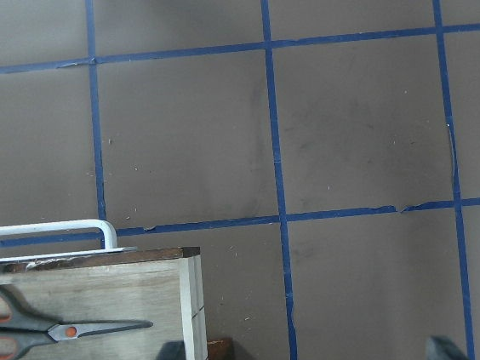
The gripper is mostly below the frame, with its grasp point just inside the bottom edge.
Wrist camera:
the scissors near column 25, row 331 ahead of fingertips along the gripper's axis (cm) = 22.8
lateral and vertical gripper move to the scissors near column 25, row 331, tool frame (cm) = left by 26.6 and down by 9.5
